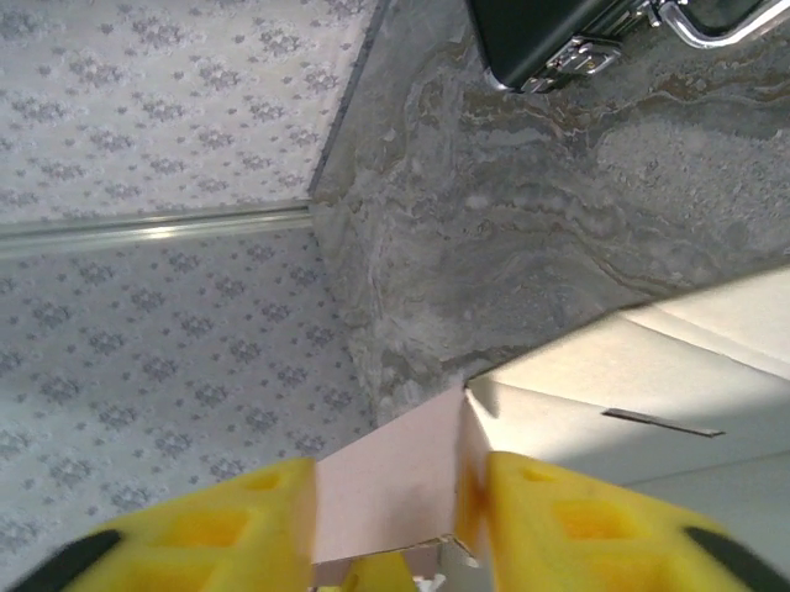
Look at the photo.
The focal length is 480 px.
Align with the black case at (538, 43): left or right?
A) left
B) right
B
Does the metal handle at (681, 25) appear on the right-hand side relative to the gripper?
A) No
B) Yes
B
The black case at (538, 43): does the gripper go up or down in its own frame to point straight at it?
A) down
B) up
B
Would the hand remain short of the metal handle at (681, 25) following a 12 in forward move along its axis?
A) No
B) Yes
A
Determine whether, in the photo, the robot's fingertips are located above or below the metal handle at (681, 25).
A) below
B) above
A
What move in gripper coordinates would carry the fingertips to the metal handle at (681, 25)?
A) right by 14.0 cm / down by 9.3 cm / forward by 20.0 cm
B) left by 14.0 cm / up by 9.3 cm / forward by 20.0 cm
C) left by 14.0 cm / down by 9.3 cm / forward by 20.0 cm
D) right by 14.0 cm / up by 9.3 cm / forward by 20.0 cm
D
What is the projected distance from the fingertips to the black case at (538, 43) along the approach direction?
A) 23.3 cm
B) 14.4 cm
A
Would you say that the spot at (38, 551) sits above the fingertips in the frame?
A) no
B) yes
A
